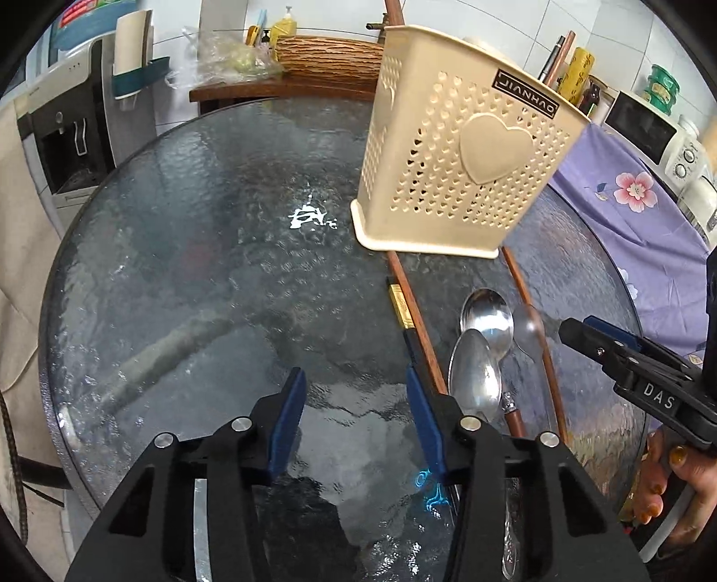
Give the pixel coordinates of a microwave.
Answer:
[645,130]

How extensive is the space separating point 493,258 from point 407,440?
0.18 meters

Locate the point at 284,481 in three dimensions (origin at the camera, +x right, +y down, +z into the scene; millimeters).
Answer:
(-35, 86, 108)

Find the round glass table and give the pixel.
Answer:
(202, 278)

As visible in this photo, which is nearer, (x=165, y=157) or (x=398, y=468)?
(x=398, y=468)

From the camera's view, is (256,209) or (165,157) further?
(165,157)

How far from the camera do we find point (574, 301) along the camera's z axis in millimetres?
231

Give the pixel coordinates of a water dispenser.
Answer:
(72, 130)

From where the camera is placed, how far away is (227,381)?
13.0 cm

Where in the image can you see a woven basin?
[327,52]

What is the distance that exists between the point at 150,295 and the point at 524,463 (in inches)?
8.45

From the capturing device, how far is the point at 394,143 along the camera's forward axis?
0.444 feet

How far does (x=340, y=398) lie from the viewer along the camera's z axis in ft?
0.45

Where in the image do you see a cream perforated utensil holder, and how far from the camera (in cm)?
[462,161], 14.5 cm

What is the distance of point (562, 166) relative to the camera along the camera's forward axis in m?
0.57

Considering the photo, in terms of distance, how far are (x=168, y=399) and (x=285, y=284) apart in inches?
4.01

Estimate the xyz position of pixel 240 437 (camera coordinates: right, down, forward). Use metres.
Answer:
(-0.034, 0.040, 0.068)

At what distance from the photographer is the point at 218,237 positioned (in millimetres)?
186

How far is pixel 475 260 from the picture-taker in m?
0.22

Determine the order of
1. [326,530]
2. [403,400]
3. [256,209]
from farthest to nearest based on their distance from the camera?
[256,209]
[403,400]
[326,530]

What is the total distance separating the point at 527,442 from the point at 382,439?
78 mm

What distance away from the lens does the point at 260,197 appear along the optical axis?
22.2 cm
